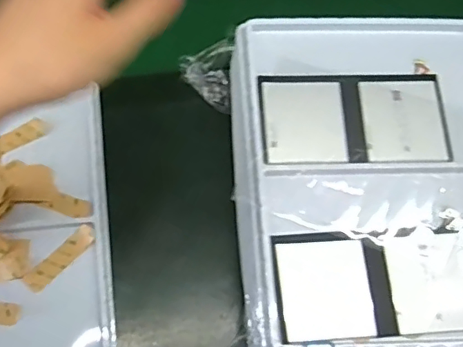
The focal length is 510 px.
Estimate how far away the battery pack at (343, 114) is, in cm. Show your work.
Endpoints: (261, 120), (444, 117)
Real span: about 17.2 cm
Apparent span = sqrt((444 - 261)^2 + (120 - 117)^2) = 183 px
Depth = focal length * real span / apparent span = 510 * 17.2 / 183 = 47.9 cm
